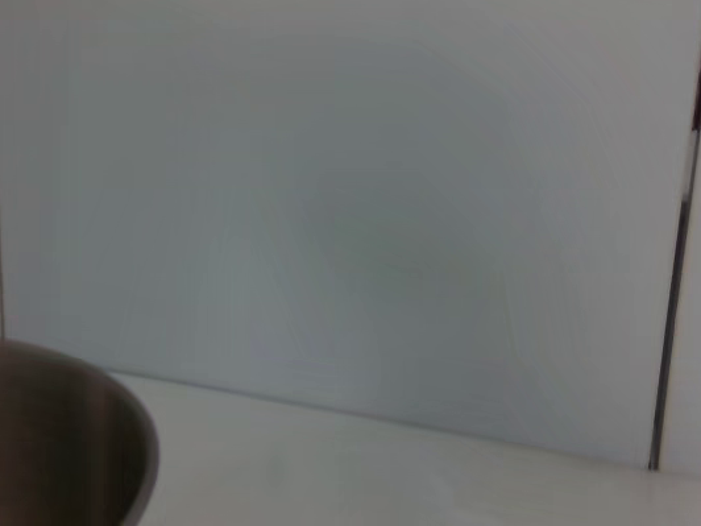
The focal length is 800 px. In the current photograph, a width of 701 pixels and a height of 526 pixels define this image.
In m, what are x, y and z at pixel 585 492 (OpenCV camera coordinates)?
(0.125, 0.122, 0.430)

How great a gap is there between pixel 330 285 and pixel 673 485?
0.219 metres

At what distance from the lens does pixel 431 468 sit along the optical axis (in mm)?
445

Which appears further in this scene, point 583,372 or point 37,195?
point 37,195

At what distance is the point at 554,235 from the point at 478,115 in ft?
0.249

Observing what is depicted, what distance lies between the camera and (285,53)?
1.491 ft

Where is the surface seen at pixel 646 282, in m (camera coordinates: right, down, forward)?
(0.155, 0.010, 0.423)

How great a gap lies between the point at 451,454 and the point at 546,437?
0.055 metres

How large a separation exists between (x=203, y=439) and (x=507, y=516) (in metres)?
0.177

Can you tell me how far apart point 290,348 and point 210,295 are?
62 millimetres

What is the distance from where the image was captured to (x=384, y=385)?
0.486 metres

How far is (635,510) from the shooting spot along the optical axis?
0.414 meters

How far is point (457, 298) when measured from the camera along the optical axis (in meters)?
0.456

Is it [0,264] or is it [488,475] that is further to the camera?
[0,264]

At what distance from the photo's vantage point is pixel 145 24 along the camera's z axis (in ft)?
1.570

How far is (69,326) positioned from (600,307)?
1.149ft

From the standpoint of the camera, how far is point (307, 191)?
1.544 ft

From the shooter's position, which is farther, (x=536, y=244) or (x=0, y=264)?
(x=0, y=264)

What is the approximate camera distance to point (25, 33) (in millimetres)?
506

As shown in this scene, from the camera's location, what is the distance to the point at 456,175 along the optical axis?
1.441 ft

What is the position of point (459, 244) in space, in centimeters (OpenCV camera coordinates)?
(6.1, -1.0, 44.8)
